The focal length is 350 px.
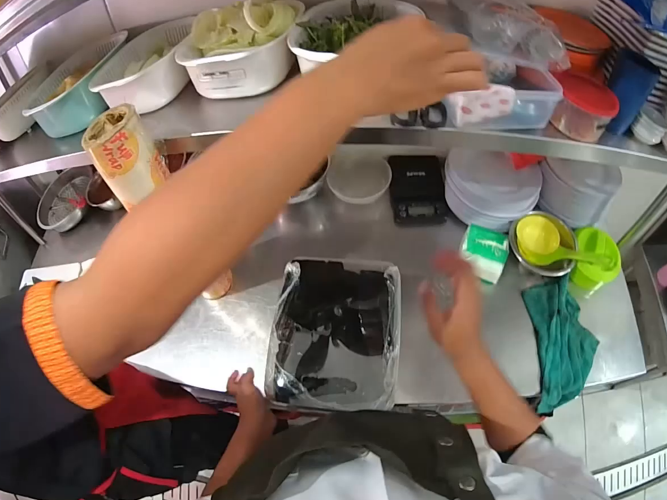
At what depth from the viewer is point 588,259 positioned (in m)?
0.626

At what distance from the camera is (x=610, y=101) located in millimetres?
346

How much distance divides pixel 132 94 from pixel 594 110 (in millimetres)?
705

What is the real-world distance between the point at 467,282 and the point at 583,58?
44.0 cm

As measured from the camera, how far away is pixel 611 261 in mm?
565

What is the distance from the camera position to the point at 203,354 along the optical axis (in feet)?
2.254

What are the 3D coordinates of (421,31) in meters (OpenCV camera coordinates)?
(0.068, -0.182, 0.243)

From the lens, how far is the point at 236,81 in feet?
1.522

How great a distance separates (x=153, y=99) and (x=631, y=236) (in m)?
1.060

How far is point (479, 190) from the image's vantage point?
69.7 cm

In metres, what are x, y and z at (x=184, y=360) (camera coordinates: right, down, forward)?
(-0.329, 0.239, 0.686)

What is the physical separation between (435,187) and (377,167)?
0.149 metres

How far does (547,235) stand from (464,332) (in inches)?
17.56

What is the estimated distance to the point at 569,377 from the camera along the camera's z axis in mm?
550

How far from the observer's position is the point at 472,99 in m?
0.377

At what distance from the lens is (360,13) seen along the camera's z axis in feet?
1.612

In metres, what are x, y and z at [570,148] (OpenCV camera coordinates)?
(0.543, -0.236, 0.646)

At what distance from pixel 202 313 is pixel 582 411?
1.578 meters
